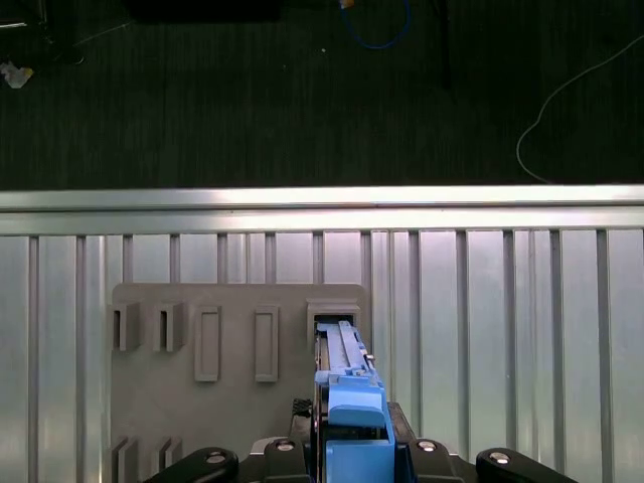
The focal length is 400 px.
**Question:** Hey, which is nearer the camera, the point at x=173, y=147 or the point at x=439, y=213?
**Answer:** point at x=439, y=213

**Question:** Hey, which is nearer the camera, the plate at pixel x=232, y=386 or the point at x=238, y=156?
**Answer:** plate at pixel x=232, y=386

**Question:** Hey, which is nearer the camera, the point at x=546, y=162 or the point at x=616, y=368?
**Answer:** point at x=616, y=368

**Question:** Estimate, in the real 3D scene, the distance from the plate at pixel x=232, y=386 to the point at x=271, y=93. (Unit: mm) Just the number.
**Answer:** 1015

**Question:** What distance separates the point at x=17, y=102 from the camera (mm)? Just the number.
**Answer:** 1161

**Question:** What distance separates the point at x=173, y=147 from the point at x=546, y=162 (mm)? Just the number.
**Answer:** 1097

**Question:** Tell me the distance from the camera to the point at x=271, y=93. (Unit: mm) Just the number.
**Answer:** 1160

